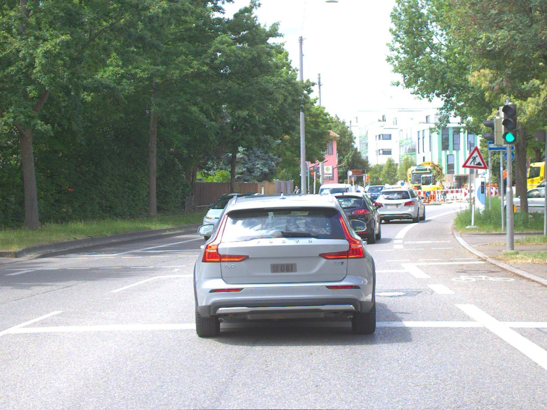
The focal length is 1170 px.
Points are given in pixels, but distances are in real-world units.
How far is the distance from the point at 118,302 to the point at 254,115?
39.3 metres

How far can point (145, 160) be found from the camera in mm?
55181

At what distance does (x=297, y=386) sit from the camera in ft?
30.0

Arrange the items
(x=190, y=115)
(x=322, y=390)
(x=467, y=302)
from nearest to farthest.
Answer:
(x=322, y=390)
(x=467, y=302)
(x=190, y=115)

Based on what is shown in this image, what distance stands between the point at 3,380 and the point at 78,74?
2362 centimetres

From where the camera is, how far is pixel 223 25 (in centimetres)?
4664

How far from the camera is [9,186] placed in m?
44.5

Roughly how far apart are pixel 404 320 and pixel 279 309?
9.71ft

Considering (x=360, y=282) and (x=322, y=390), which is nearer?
(x=322, y=390)

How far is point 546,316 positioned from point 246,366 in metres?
5.15

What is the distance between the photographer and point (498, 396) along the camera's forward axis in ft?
28.6

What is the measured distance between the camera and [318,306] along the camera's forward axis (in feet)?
36.2

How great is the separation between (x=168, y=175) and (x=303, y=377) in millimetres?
49345

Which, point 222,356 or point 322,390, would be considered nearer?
point 322,390

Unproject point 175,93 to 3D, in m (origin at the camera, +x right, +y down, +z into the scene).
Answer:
(-3.86, -4.35, 46.01)

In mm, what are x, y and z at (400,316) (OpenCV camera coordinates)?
(1516, 1322, 13968)

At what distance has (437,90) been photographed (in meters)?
37.6

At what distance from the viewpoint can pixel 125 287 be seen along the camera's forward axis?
1967 centimetres

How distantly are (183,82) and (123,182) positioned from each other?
7.49m

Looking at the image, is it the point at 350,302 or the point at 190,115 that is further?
the point at 190,115

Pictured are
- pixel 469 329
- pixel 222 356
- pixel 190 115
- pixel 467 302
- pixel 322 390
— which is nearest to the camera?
pixel 322 390

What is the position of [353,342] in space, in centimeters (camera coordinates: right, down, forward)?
(80, 136, 1162)

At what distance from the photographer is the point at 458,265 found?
22717 mm
